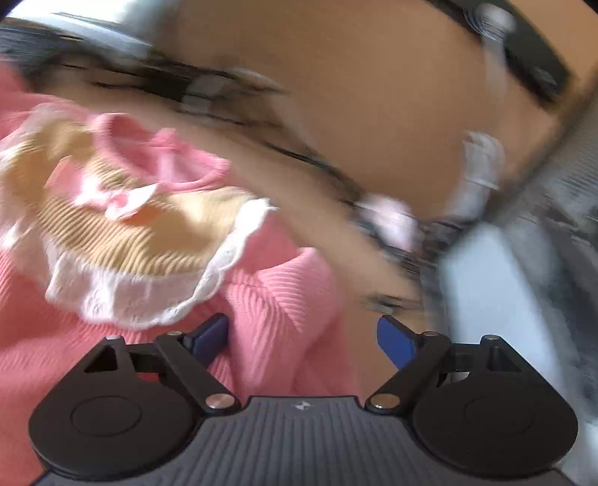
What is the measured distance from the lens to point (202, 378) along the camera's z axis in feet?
0.22

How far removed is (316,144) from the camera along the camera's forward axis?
0.36 meters

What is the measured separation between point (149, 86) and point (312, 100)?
21.7 cm

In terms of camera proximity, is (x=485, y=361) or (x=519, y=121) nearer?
(x=485, y=361)

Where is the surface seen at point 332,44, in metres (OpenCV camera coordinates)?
(0.039, -0.248, 0.283)

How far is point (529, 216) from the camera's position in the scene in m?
0.24

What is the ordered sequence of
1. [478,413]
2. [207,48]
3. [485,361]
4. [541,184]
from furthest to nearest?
[207,48] → [541,184] → [485,361] → [478,413]

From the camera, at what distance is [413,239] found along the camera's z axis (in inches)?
12.42

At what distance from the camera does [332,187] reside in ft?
1.14

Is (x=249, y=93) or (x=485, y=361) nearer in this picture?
(x=485, y=361)

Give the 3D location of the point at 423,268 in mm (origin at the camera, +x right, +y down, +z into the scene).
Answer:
(156, 30, 325)

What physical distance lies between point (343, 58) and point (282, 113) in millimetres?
110

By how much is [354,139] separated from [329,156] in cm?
4.3

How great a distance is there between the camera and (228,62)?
323mm

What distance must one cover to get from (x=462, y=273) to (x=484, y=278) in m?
0.04

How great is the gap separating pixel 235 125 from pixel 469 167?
31.5 cm

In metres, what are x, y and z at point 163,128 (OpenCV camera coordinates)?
(-0.146, -0.124, 0.259)

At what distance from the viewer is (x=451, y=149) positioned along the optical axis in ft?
1.04

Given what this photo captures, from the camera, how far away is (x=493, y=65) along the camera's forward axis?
0.761 ft

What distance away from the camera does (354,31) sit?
0.27 metres

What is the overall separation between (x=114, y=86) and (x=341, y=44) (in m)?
0.29

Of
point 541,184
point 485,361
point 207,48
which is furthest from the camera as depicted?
point 207,48
